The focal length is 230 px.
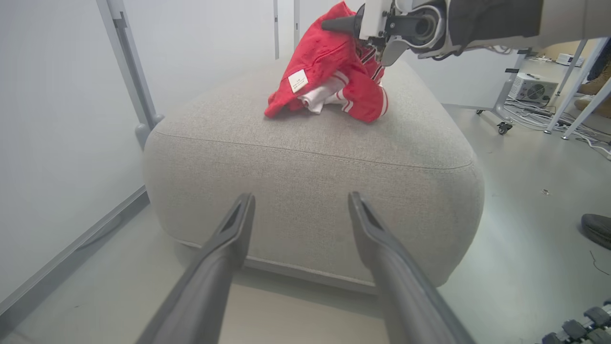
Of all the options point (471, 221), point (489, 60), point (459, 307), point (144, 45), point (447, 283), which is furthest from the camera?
point (489, 60)

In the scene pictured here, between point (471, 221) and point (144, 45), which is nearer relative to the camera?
point (471, 221)

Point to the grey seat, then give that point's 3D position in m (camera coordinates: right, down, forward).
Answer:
(310,157), at (0.007, -0.033, 0.314)

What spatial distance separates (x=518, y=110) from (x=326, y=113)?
74.37 inches

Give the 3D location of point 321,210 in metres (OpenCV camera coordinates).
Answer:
(0.022, 0.040, 0.327)

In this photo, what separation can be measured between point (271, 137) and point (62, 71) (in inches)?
18.52

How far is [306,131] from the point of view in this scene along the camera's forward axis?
0.332m

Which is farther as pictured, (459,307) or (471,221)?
(459,307)

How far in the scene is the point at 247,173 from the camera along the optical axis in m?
0.332

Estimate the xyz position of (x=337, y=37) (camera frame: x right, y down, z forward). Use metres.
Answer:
(0.043, -0.199, 0.316)

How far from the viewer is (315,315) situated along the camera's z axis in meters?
0.464

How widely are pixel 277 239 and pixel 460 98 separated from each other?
1.412 meters

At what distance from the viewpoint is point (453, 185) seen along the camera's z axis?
0.958 ft

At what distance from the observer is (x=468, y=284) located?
0.519 metres

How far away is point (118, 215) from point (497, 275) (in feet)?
3.269

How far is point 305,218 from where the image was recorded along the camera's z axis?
34.0 centimetres

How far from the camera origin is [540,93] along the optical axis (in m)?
1.505

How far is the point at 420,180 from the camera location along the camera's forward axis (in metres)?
0.293
